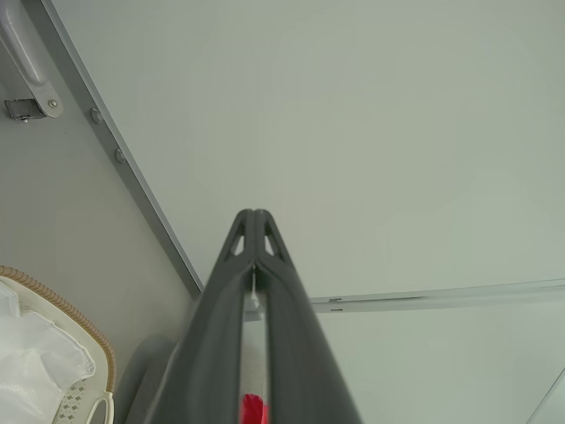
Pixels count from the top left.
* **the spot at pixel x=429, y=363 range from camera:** 109 centimetres
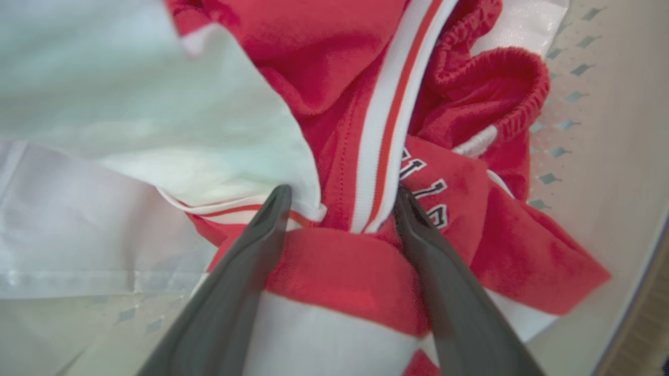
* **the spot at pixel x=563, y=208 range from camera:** 12 centimetres
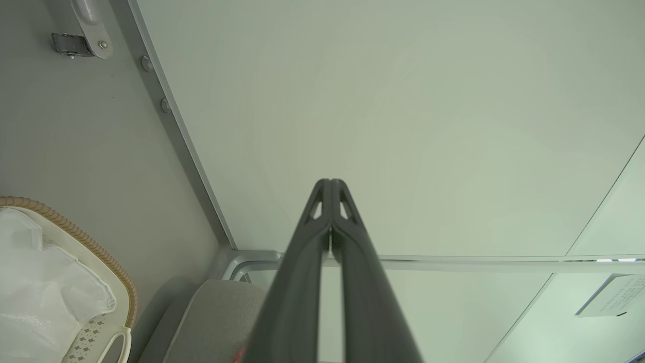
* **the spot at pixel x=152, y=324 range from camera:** 64 centimetres
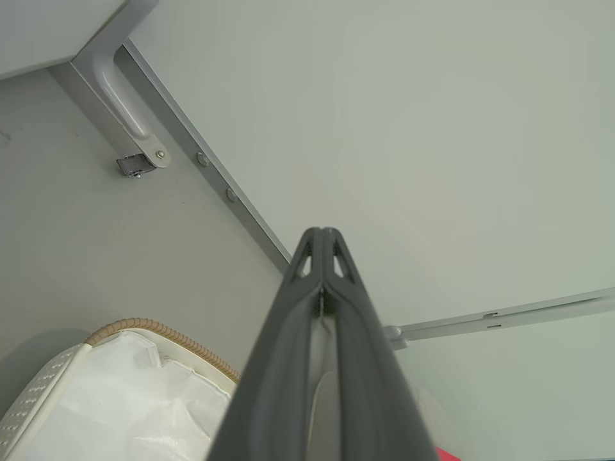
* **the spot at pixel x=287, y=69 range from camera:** 53 centimetres
